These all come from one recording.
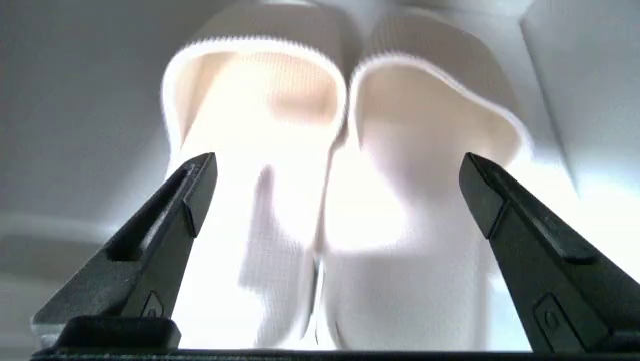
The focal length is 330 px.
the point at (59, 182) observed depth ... 16.8cm
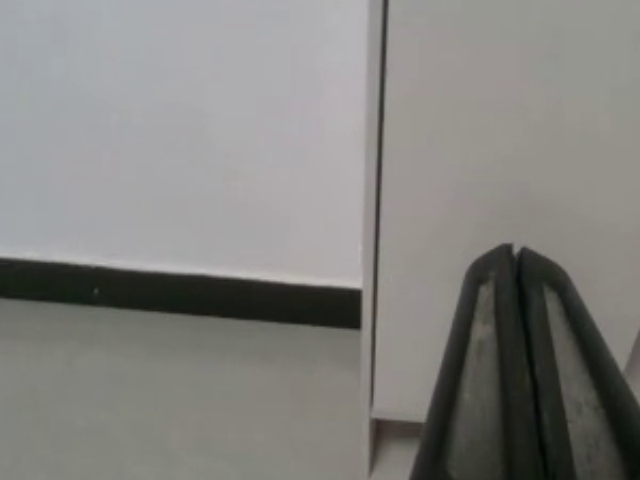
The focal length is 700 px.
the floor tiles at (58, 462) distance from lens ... 96.3cm
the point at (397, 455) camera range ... 89.5cm
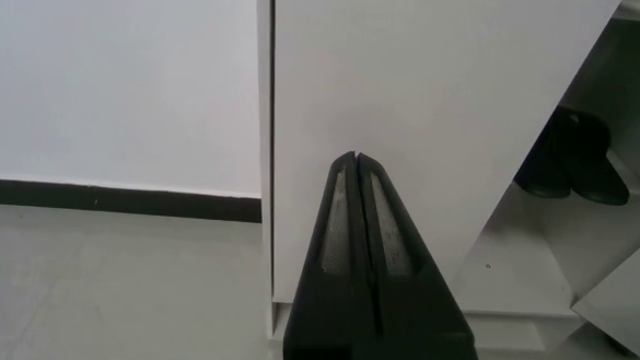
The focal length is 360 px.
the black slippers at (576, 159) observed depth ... 51.4cm
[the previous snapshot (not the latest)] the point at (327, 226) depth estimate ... 100.7cm
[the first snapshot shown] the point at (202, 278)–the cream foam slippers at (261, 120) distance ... 8.7cm
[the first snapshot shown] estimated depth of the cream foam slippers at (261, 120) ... 18.0cm
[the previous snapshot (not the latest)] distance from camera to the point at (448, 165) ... 57.2cm
